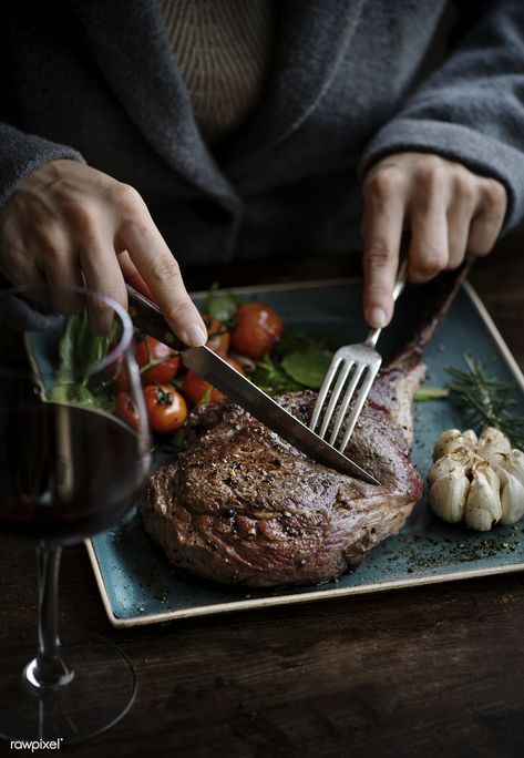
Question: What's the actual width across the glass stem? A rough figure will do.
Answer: around 0.01 metres

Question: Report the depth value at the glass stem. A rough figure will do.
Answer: around 0.63 metres

